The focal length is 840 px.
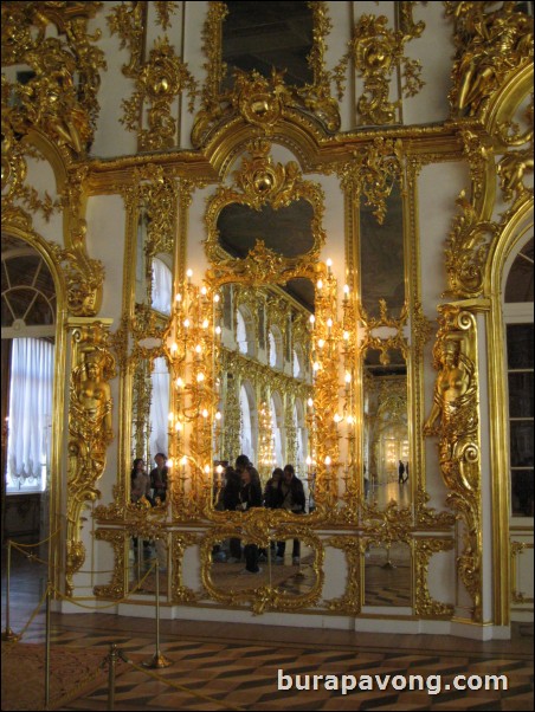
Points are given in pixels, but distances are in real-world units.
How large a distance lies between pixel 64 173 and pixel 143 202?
98cm

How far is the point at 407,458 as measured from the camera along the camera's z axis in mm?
8430

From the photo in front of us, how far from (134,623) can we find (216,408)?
7.78 ft

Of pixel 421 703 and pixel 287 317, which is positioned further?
pixel 287 317

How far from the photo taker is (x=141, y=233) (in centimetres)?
952

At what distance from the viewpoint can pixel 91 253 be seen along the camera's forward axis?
9.68 m

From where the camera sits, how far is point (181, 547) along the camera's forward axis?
29.6ft

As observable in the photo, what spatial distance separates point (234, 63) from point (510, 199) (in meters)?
3.49

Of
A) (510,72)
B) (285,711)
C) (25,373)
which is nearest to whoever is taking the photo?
(285,711)

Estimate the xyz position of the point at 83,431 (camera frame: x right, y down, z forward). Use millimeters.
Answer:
(-2017, 824, 9258)

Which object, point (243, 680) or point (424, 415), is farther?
point (424, 415)

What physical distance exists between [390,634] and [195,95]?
6162 mm

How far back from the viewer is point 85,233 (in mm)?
9594

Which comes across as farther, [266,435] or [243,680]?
[266,435]

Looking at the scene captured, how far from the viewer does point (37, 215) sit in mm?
9758

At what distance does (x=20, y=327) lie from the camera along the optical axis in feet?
32.8

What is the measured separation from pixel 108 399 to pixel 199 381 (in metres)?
1.05

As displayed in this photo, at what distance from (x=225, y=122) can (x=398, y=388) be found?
11.4 ft

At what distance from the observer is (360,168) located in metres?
8.95

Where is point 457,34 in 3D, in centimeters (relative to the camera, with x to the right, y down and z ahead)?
(197, -333, 877)

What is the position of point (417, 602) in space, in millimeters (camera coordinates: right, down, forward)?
(1468, 2419, 8281)

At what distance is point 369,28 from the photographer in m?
9.11

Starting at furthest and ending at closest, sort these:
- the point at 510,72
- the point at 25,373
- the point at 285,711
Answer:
1. the point at 25,373
2. the point at 510,72
3. the point at 285,711
